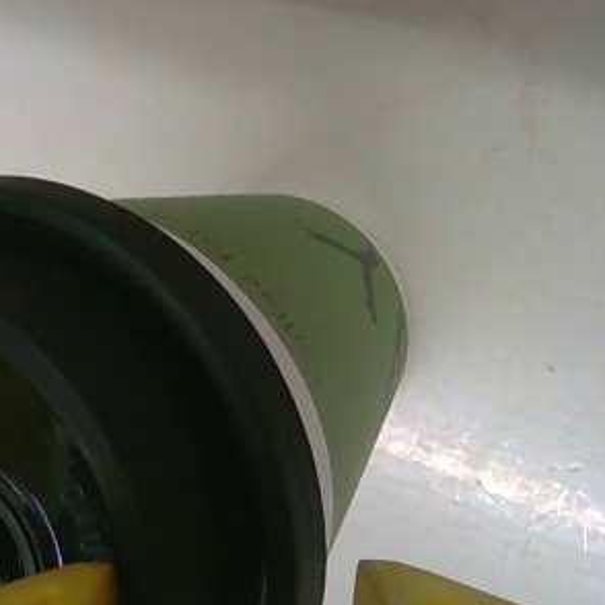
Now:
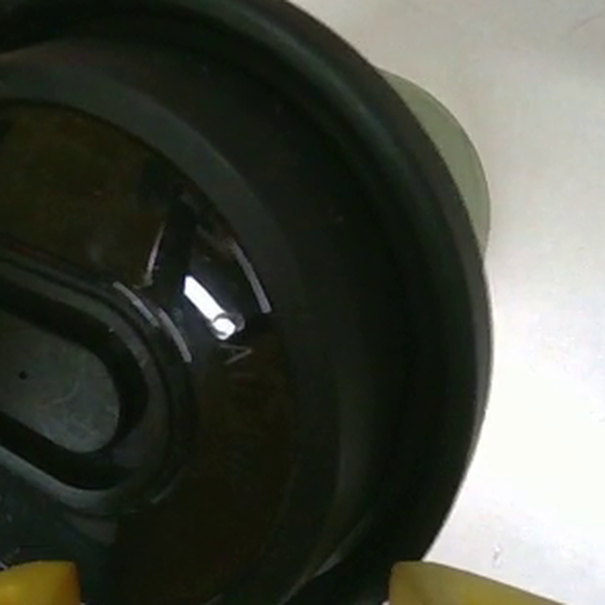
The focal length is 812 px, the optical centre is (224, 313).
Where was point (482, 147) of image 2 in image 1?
[412, 264]
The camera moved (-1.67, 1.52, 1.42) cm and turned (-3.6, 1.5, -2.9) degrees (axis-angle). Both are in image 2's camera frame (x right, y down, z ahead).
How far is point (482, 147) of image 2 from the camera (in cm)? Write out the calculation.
In image 1: (412, 264)
Lens distortion: small
With the camera's turn undone = (412, 264) rotated by (3.6, -1.5, 2.9) degrees = (394, 222)
Disparity in x = 394 - 482 = -88 px
Pixels from centre = 394 - 224 = 170 px
Depth = (focal length * move right - pixels from centre * move ahead) / disparity = (812 * (-1.67) - 170 * 1.42) / (-88) = (-1356.04 - 241.4) / (-88) = -1597.44 / (-88) = 18.2 cm
